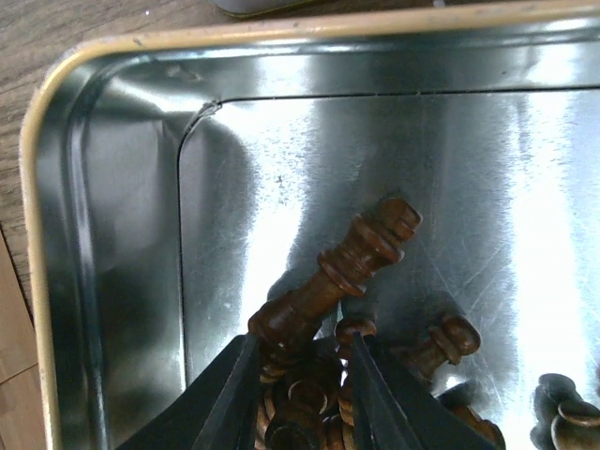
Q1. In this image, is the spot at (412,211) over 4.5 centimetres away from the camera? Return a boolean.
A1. true

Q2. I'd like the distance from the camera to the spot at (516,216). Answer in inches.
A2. 3.8 inches

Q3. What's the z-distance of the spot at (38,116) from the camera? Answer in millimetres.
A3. 62 millimetres

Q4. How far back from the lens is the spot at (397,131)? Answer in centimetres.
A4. 9.9 centimetres

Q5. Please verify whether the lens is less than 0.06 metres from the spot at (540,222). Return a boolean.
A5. false

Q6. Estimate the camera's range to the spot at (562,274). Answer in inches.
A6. 3.7 inches

